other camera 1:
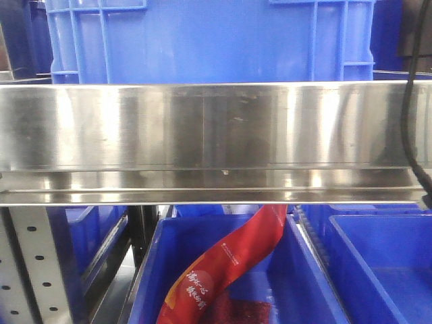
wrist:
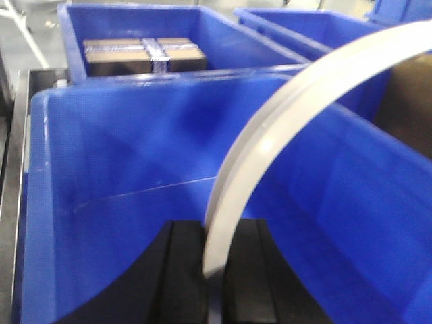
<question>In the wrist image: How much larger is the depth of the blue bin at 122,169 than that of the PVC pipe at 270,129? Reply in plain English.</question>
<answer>Roughly 0.337 meters.</answer>
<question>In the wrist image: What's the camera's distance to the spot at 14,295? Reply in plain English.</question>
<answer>The depth is 0.311 meters.</answer>
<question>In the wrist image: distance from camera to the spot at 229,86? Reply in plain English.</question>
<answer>I'd say 0.435 meters.</answer>
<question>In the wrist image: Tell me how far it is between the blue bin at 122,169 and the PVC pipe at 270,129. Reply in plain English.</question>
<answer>I'd say 0.363 meters.</answer>
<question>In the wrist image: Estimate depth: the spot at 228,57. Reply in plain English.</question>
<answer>The depth is 0.727 meters.</answer>
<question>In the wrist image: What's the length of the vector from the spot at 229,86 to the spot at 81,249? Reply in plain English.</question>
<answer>About 0.268 meters.</answer>
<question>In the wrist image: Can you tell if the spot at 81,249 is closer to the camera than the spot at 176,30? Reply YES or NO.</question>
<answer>YES.</answer>
